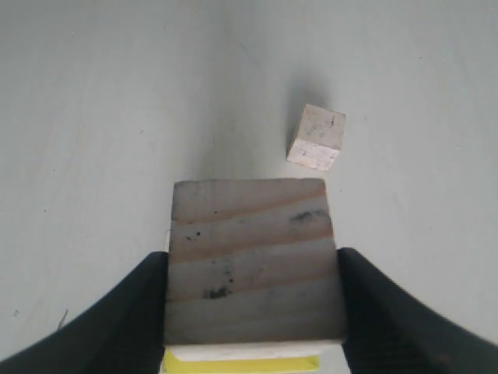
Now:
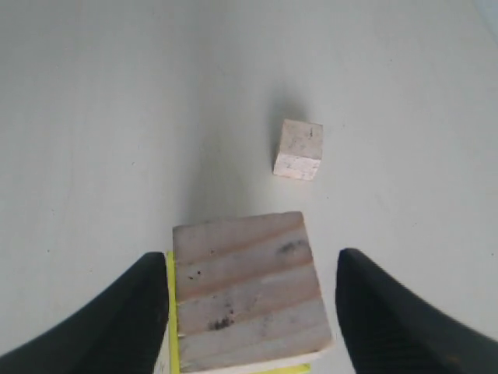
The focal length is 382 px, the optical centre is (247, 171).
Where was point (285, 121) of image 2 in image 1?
[307, 106]
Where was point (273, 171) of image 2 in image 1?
[287, 158]
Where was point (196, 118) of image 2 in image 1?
[213, 95]
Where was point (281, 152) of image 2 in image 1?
[298, 138]
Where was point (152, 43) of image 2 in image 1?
[176, 13]
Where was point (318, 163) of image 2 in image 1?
[337, 153]
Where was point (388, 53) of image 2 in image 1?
[418, 51]
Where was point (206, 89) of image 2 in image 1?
[226, 67]
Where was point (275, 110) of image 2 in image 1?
[295, 96]
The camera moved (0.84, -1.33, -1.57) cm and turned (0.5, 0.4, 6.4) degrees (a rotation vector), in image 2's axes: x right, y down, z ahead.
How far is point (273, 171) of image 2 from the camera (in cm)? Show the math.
Same point in image 1: (287, 158)
Lens distortion: small
Without the rotation = (287, 158) rotated by (-0.5, -0.4, -6.4) degrees = (283, 157)
Parallax in y = 157 - 171 = -14 px
Pixels from centre = 157 - 171 = -14 px
Depth = (focal length × move down - pixels from centre × move ahead) / parallax = (382 × (-1.33) - (-14) × (-1.57)) / (-14) = (-508.06 - 21.98) / (-14) = -530.04 / (-14) = 37.9 cm
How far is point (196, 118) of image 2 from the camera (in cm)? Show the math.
Same point in image 1: (213, 95)
Lens distortion: small
Without the rotation = (213, 95) rotated by (-0.5, -0.4, -6.4) degrees = (202, 103)
Parallax in y = 103 - 118 = -15 px
Pixels from centre = 103 - 171 = -68 px
Depth = (focal length × move down - pixels from centre × move ahead) / parallax = (382 × (-1.33) - (-68) × (-1.57)) / (-15) = (-508.06 - 106.76) / (-15) = -614.82 / (-15) = 41.0 cm
